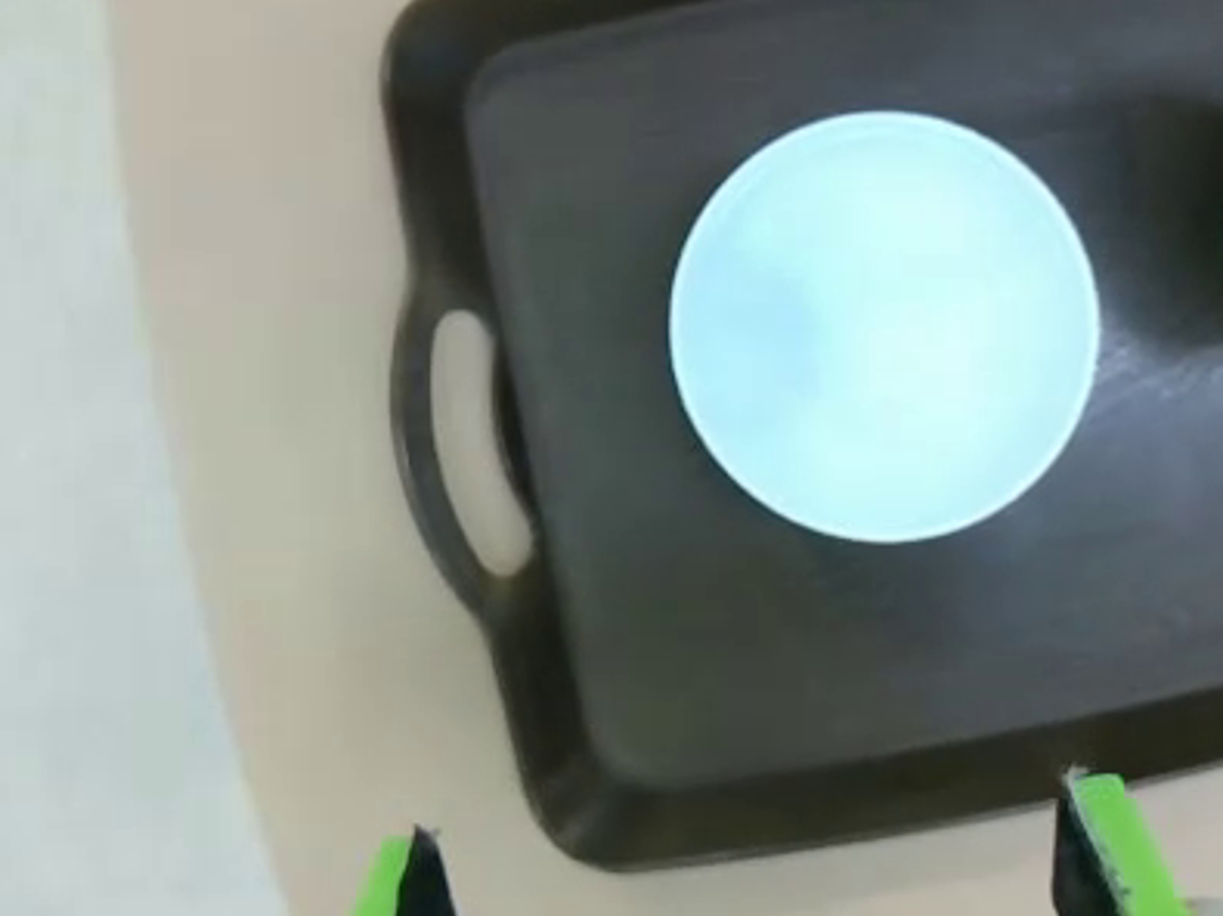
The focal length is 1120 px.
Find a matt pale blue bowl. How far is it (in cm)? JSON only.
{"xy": [880, 292], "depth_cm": 33.4}
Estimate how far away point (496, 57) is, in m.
0.343
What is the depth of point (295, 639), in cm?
35.8
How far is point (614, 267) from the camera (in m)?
0.349
